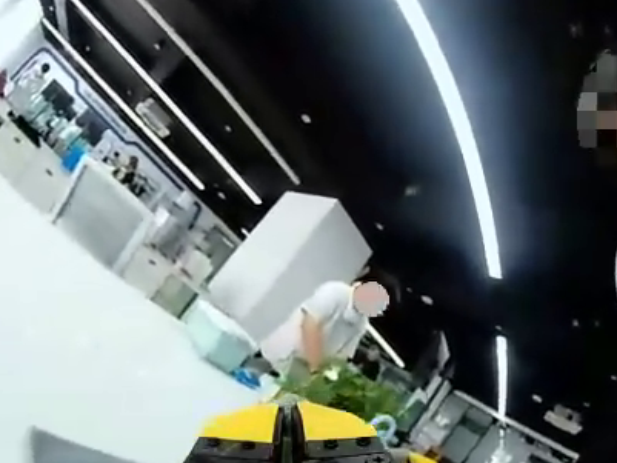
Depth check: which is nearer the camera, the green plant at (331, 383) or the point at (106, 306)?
Going with the point at (106, 306).
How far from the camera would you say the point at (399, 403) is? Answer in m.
Roughly 0.889 m.
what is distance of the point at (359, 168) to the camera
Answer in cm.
Roughly 329.2 cm.
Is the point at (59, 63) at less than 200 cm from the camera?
no
